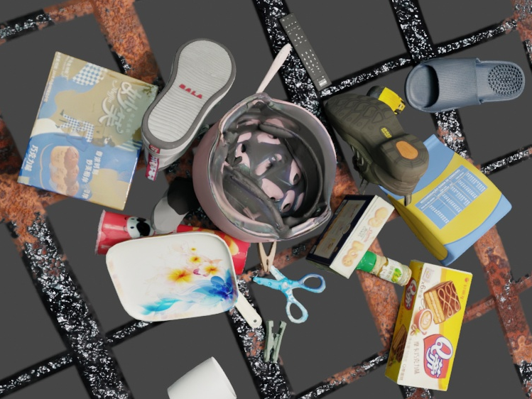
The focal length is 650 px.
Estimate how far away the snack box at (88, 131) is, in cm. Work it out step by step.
Opposite edges: (108, 68), (70, 197)
Real size across the view ≈ 20.7 cm
Size in the image = sqrt((108 - 70)^2 + (197 - 68)^2) = 134 px
Distance from the camera = focal length * real size / size in the image = 650 * 20.7 / 134 = 100.4 cm
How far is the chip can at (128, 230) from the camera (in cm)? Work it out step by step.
Opposite edges: (97, 231), (247, 253)
Real size across the view ≈ 24.3 cm
Size in the image = sqrt((247 - 97)^2 + (253 - 231)^2) = 152 px
Distance from the camera = focal length * real size / size in the image = 650 * 24.3 / 152 = 103.9 cm
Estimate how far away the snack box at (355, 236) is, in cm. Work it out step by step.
Opposite edges: (376, 195), (328, 269)
Real size across the view ≈ 15.2 cm
Size in the image = sqrt((376 - 328)^2 + (269 - 195)^2) = 88 px
Distance from the camera = focal length * real size / size in the image = 650 * 15.2 / 88 = 112.3 cm
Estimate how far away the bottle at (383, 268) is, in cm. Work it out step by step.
Opposite edges: (361, 259), (410, 278)
Real size across the view ≈ 9.8 cm
Size in the image = sqrt((410 - 361)^2 + (278 - 259)^2) = 53 px
Distance from the camera = focal length * real size / size in the image = 650 * 9.8 / 53 = 120.2 cm
